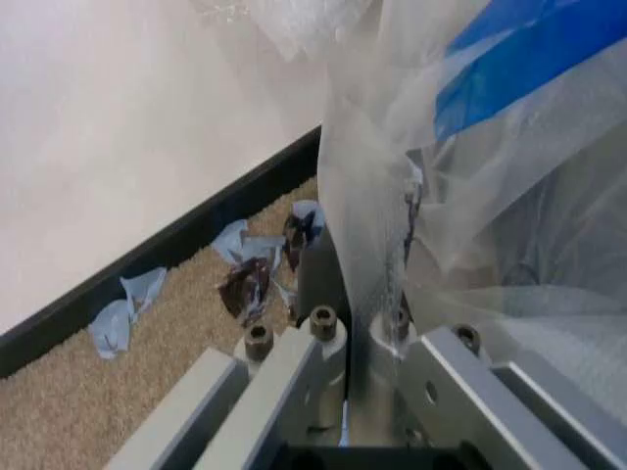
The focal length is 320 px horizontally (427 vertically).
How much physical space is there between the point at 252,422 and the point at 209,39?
275mm

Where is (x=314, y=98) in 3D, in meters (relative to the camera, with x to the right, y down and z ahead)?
(0.004, -0.117, 0.357)

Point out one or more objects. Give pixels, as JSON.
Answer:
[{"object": "bag", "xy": [489, 146]}]

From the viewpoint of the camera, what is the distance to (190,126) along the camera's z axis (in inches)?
12.36

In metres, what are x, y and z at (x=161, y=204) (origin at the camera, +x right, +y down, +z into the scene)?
(-0.167, -0.027, 0.353)

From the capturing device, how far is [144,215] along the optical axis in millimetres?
353

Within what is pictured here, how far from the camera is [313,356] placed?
0.079 m

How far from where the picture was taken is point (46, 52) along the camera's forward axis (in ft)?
0.760

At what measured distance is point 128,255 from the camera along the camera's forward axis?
37.1cm

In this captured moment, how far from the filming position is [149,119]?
29.2cm

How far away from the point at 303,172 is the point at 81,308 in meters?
0.295

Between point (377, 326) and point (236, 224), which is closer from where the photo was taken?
point (377, 326)

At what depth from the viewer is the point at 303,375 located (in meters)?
0.073

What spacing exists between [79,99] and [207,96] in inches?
4.02

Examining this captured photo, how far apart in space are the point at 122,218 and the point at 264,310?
0.560 ft

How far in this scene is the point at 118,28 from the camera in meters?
0.241

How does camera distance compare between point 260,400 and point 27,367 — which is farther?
point 27,367

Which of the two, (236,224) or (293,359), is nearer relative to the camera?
(293,359)
